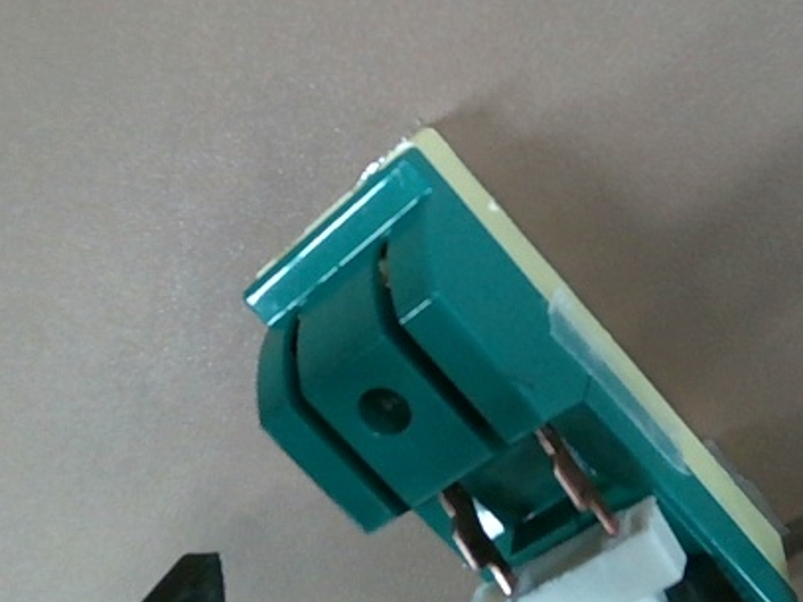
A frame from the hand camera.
> The load switch at (437, 383) within 5 centimetres of the fingers' ends?
No.
